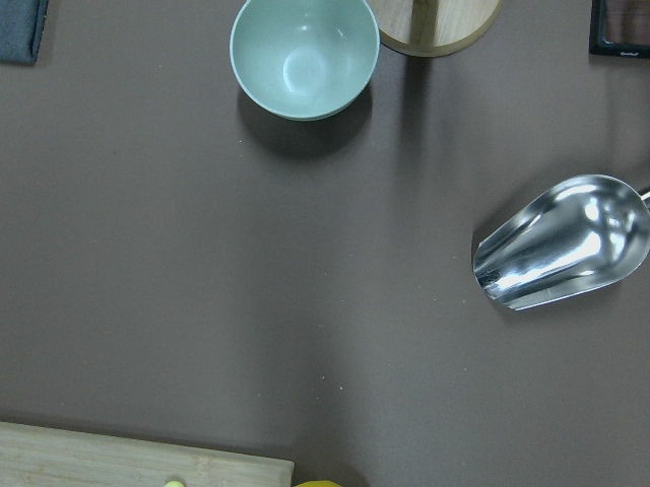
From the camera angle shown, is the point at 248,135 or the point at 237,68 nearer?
the point at 237,68

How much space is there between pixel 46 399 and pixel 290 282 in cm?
27.4

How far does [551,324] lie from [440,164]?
0.183 meters

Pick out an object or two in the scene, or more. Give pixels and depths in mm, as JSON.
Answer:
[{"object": "metal scoop", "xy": [563, 254], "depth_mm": 414}]

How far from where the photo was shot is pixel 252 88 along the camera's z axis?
0.432 metres

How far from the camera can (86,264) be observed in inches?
18.80

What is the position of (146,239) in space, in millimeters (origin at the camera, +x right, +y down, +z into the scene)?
(-181, -2, 475)

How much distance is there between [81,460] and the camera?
44.8cm

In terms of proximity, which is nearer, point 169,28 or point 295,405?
point 295,405

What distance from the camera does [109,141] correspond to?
0.485 m

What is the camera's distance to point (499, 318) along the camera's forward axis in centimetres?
44.3

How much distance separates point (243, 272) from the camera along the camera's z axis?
0.465 metres

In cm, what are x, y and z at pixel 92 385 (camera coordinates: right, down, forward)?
(-23.3, 14.3, 46.8)

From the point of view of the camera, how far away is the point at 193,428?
1.499 feet

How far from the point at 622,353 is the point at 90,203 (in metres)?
0.536

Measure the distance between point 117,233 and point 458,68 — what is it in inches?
14.96

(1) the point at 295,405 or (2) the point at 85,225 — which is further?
(2) the point at 85,225

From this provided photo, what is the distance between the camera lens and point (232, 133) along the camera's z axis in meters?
0.476
